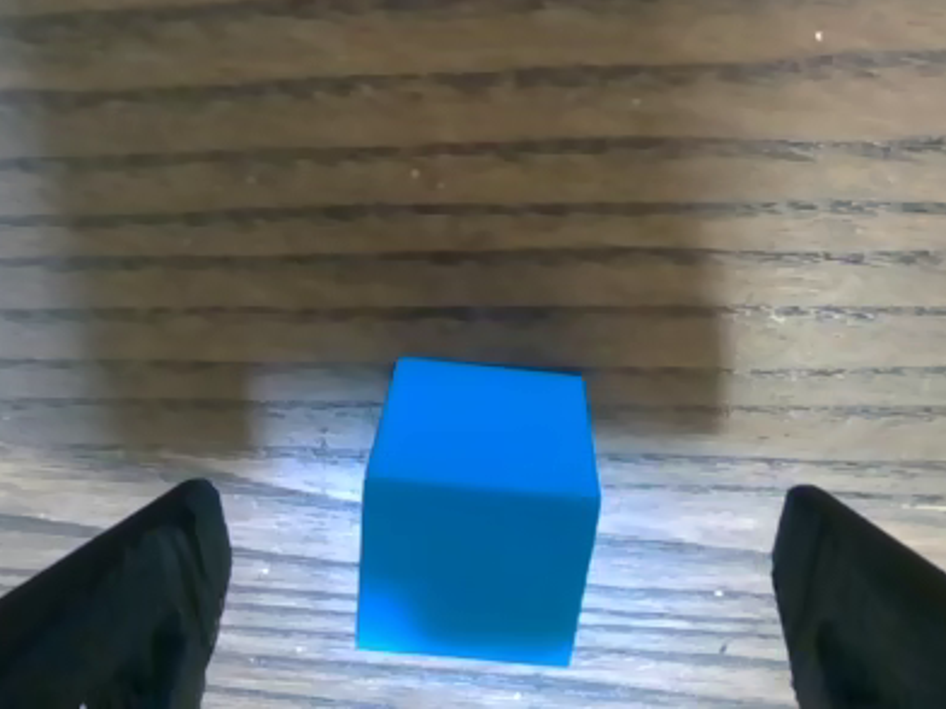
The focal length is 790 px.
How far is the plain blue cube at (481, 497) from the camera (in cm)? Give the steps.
True span ≈ 3.6 cm
Endpoints: (467, 658), (494, 367)
Span in the image = √((494 − 467)² + (658 − 367)²) = 292 px
Depth = focal length × true span / span in the image = 790 × 3.6 / 292 = 9.7 cm
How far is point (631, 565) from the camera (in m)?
0.125
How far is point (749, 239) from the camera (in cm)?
10.6
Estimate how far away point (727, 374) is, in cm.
11.3
